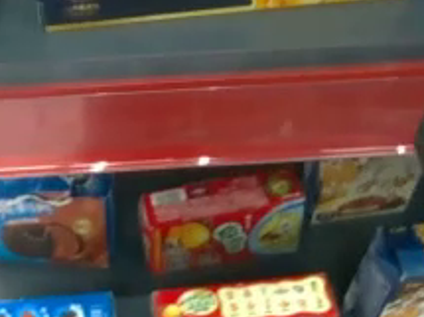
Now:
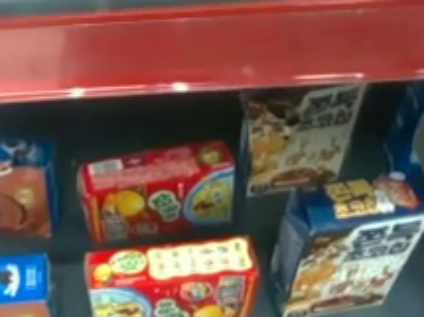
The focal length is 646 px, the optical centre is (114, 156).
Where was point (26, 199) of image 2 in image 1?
[84, 230]
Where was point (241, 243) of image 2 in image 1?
[317, 281]
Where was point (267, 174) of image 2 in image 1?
[335, 202]
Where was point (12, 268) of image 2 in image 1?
[76, 309]
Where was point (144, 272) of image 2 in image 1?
[216, 314]
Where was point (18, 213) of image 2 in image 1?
[75, 244]
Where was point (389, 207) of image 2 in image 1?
out of view
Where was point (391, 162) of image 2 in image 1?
out of view
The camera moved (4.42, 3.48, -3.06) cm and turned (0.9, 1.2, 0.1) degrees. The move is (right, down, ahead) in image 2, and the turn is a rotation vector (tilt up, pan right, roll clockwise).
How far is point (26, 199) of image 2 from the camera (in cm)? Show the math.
Same point in image 1: (84, 230)
Lens distortion: small
With the camera's turn undone = (84, 230) rotated by (-0.9, -1.2, -0.1) degrees = (70, 240)
Parallax in x = 70 − 26 = 44 px
Pixels from centre = 70 − 114 = -44 px
Depth = (focal length × move right − pixels from centre × move ahead) / parallax = (646 × 4.42 − (-44) × (-3.06)) / 44 = (2855.32 − 134.64) / 44 = 2720.68 / 44 = 61.8 cm
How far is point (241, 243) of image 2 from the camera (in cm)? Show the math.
Same point in image 1: (317, 281)
Lens distortion: small
With the camera's turn undone = (317, 281) rotated by (-0.9, -1.2, -0.1) degrees = (303, 290)
Parallax in x = 303 − 241 = 62 px
Pixels from centre = 303 − 114 = 189 px
Depth = (focal length × move right − pixels from centre × move ahead) / parallax = (646 × 4.42 − 189 × (-3.06)) / 62 = (2855.32 − (-578.34)) / 62 = 3433.66 / 62 = 55.4 cm
